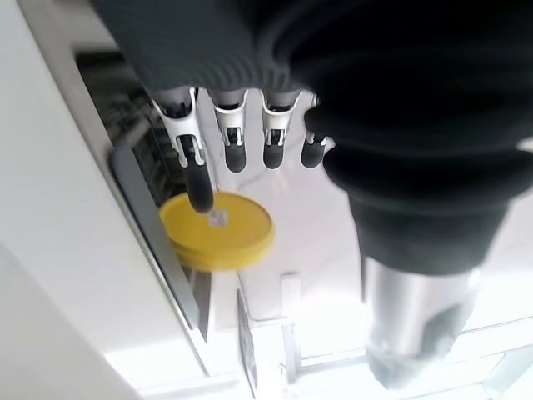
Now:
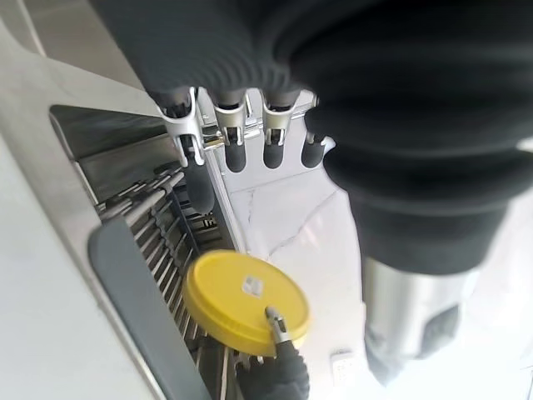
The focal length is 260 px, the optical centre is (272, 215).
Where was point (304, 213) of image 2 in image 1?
hidden
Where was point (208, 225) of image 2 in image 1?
hidden
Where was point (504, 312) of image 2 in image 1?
hidden
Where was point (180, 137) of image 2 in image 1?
on the gripper
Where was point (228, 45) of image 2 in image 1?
on the gripper
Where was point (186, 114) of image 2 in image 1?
on the gripper
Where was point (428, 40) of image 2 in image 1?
on the gripper
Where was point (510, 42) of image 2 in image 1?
on the gripper
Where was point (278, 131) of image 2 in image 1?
on the gripper
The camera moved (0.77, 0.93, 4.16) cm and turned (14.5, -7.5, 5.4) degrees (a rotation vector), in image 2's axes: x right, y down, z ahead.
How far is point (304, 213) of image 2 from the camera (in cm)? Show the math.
Match in image 1: hidden, so can't triangulate
Depth ≈ 67.9 cm
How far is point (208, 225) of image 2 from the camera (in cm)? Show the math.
Match in image 1: hidden, so can't triangulate
Depth ≈ 51.6 cm
